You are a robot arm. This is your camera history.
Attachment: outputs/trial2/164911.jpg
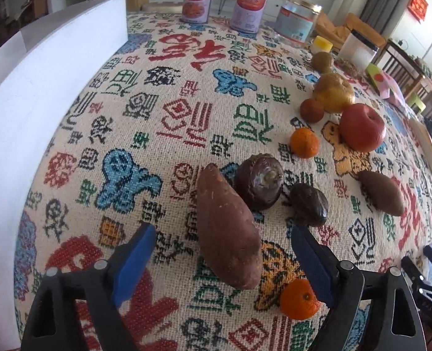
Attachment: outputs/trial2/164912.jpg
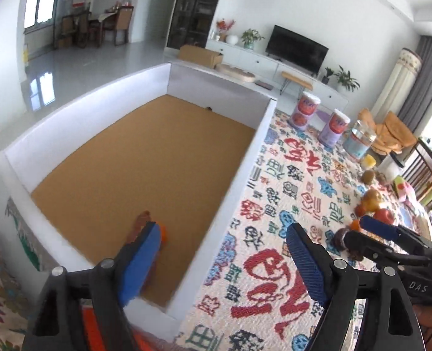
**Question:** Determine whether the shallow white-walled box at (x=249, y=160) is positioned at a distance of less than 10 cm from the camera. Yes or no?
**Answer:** no

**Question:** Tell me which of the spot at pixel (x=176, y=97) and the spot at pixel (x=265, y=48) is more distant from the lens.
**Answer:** the spot at pixel (x=265, y=48)

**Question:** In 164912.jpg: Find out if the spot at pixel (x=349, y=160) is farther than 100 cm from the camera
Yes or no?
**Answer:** no

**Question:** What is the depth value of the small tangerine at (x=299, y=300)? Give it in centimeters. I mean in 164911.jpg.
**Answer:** 10.5 cm

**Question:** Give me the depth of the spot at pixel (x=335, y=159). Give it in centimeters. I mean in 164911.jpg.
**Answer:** 19.6 cm

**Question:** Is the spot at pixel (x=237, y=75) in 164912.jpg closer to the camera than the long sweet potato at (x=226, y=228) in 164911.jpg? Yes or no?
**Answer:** no

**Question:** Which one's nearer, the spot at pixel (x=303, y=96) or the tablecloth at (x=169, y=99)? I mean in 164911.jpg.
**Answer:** the tablecloth at (x=169, y=99)

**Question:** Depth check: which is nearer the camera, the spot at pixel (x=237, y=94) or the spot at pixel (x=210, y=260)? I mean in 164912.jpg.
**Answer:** the spot at pixel (x=210, y=260)

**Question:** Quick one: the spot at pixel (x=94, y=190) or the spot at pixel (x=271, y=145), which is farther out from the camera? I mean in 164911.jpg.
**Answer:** the spot at pixel (x=271, y=145)

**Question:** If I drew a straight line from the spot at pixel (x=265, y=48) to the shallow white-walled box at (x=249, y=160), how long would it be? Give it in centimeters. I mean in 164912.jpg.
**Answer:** 298.3 cm

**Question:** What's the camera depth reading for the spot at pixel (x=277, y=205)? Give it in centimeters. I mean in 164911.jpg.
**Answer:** 16.1 cm

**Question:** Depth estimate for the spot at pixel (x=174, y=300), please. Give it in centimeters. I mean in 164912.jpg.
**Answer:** 11.4 cm

